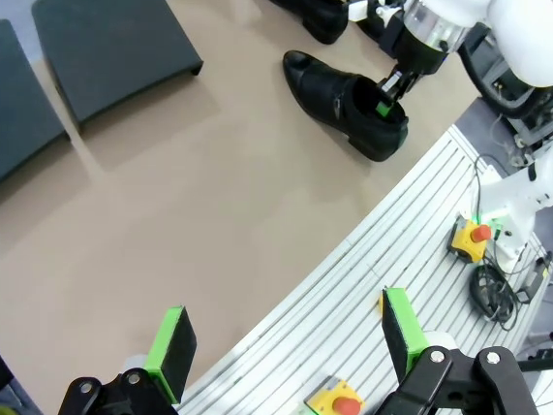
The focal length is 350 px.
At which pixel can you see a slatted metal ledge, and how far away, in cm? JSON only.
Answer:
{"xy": [357, 259], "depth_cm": 70.8}

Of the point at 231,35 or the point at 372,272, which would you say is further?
the point at 372,272

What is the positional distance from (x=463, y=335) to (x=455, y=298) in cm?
9.4

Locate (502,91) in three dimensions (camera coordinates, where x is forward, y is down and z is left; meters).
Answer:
(2.160, -0.867, -1.685)

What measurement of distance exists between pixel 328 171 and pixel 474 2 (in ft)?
1.162

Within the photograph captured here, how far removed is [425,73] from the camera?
0.439 metres

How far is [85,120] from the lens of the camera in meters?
0.440

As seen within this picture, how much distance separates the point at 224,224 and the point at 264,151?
14.0 centimetres

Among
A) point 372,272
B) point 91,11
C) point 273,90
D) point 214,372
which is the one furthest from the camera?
point 372,272

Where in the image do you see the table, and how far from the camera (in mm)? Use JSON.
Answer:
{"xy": [164, 210], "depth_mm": 491}

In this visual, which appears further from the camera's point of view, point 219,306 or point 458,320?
point 458,320

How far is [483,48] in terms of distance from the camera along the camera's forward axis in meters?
2.448

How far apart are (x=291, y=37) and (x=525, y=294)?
886 millimetres

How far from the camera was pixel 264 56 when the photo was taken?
0.633 meters

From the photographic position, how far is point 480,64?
7.643 ft

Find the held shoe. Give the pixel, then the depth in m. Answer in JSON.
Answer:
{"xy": [343, 104], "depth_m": 0.541}

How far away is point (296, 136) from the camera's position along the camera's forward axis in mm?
593

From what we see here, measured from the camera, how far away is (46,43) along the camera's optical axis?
1.361ft

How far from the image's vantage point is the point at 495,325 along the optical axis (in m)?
0.753

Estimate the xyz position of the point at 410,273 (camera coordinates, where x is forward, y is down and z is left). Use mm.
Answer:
(730, 146, -294)
